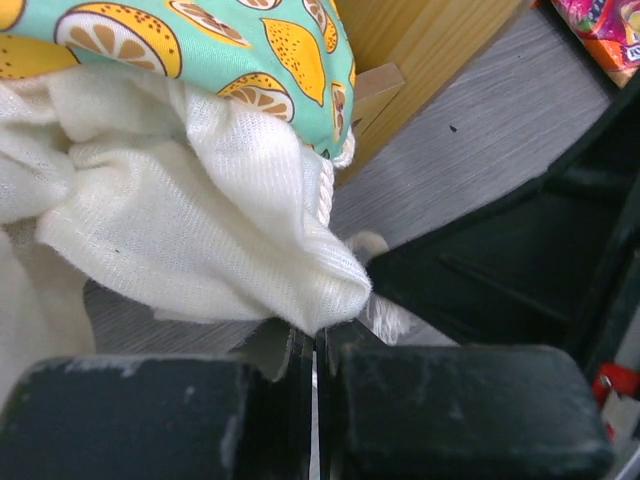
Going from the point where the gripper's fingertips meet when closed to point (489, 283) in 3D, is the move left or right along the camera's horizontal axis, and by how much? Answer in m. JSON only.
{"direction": "right", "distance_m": 0.059}

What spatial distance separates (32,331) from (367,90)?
12.8 cm

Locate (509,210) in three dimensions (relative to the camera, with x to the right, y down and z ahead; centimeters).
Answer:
(6.1, -1.0, 12.6)

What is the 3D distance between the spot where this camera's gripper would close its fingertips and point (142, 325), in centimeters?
9.4

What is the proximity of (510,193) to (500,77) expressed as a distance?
23.6 cm

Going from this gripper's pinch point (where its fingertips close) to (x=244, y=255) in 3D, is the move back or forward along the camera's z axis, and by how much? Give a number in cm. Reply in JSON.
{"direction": "back", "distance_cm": 5.4}

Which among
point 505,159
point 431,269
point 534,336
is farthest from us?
point 505,159

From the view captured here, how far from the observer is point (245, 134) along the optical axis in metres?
0.093

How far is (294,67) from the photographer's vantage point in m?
0.102

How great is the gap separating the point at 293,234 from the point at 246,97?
0.117ft

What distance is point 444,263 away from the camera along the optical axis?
142 mm

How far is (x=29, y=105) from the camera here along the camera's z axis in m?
0.082

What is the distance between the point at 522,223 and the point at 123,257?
0.379ft

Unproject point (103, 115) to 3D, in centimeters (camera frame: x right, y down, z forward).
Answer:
(-4.8, -2.8, 8.6)

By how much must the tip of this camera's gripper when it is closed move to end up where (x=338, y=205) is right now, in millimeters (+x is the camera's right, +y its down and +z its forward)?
(14, -40, 88)

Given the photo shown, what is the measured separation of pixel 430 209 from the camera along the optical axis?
0.258 meters

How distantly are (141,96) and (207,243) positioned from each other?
36mm

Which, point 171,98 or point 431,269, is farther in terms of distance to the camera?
point 431,269

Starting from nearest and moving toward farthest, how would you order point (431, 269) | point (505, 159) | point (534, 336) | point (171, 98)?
point (171, 98), point (534, 336), point (431, 269), point (505, 159)

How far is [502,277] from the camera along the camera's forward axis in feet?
0.422

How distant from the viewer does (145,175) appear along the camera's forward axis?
0.090 m

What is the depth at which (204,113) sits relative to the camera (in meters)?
0.089

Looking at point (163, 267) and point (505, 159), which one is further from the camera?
point (505, 159)

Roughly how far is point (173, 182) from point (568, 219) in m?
0.110

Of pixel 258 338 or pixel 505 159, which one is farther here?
pixel 505 159

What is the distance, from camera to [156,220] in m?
0.092

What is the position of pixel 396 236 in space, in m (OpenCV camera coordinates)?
(0.047, -0.004, 0.245)
